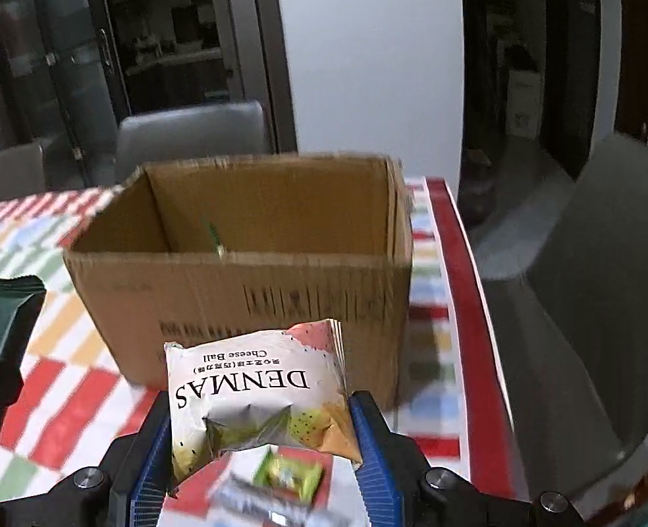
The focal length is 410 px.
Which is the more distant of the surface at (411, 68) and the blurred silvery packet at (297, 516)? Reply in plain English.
Of the surface at (411, 68) and the blurred silvery packet at (297, 516), the more distant from the viewpoint is the surface at (411, 68).

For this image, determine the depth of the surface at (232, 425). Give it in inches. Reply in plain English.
From the lens, the surface at (232, 425) is about 3.7 inches away.

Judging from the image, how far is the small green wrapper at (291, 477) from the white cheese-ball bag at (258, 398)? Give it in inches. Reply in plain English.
The distance separating the small green wrapper at (291, 477) and the white cheese-ball bag at (258, 398) is roughly 7.4 inches.

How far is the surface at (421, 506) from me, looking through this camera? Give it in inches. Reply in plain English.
Measured from the camera, the surface at (421, 506) is 2.8 inches away.

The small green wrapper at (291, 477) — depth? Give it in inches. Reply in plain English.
From the lens, the small green wrapper at (291, 477) is about 9.7 inches away.

